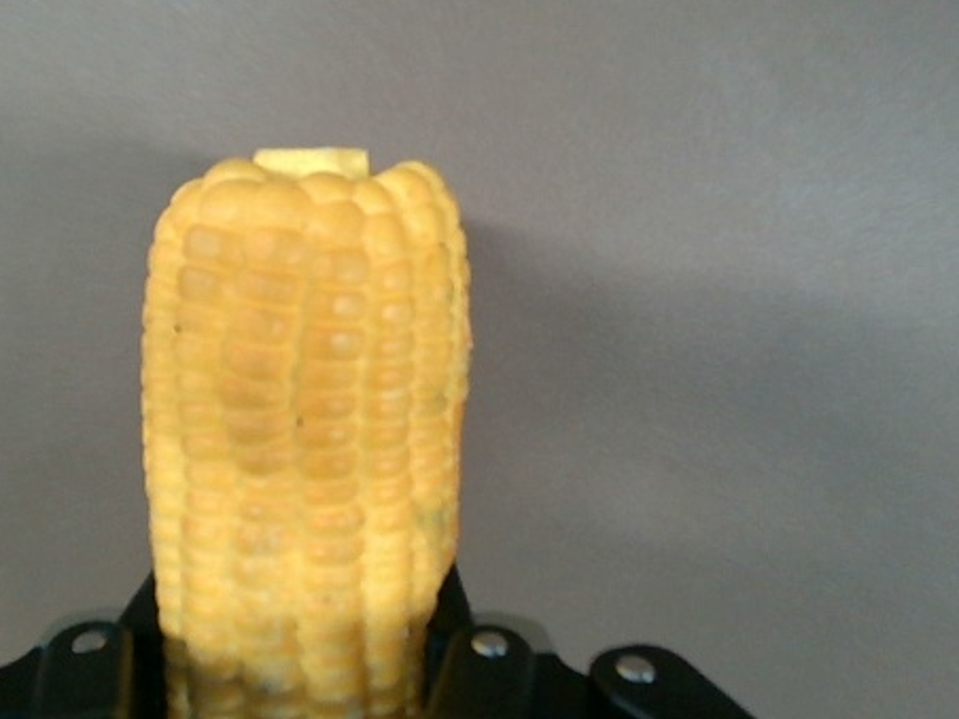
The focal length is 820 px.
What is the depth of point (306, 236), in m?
0.108
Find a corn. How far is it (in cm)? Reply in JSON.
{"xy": [306, 306], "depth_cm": 10.8}
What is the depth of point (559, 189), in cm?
18.4
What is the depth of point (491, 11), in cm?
17.8
